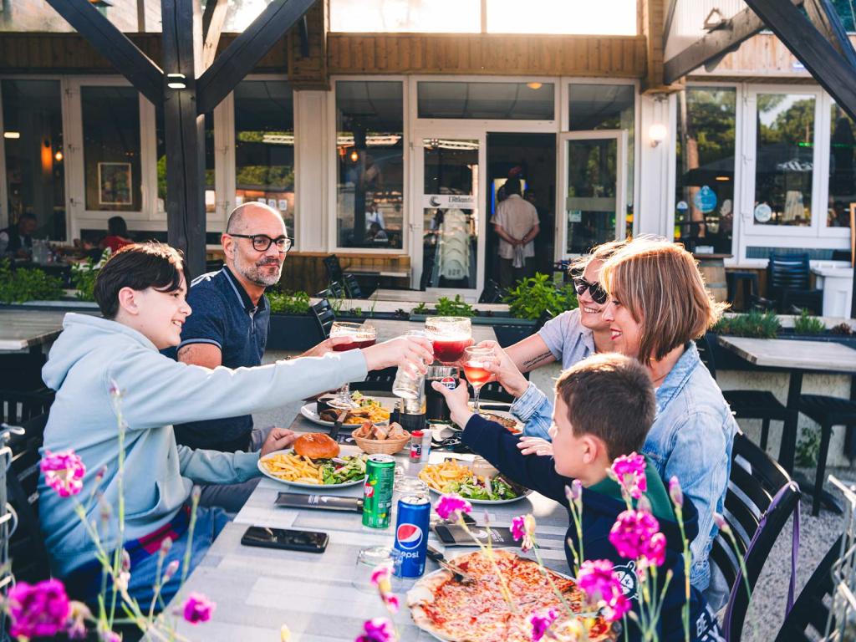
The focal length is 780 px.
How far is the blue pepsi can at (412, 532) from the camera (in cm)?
151.1
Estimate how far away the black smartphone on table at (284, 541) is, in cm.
166.2
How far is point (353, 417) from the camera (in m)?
2.783
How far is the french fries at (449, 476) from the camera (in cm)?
211.1
